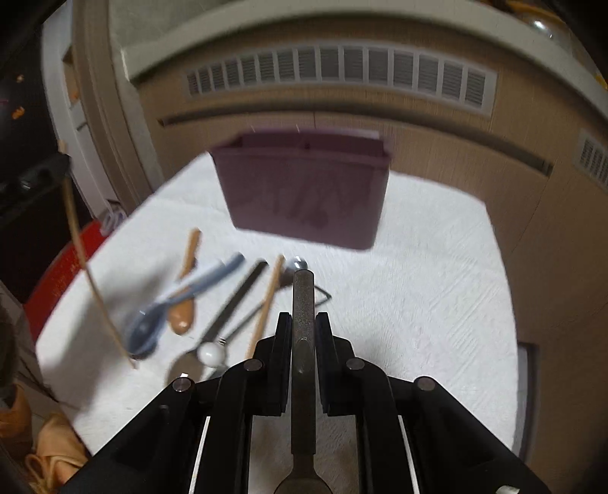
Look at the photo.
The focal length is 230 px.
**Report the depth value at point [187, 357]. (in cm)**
17.7 centimetres

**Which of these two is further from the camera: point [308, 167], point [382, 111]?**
point [382, 111]

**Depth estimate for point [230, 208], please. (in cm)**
26.2 centimetres

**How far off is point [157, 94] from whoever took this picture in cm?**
39.9 centimetres

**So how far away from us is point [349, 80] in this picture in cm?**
28.0 centimetres

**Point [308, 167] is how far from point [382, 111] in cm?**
22.4 centimetres

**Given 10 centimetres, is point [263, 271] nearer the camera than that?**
no

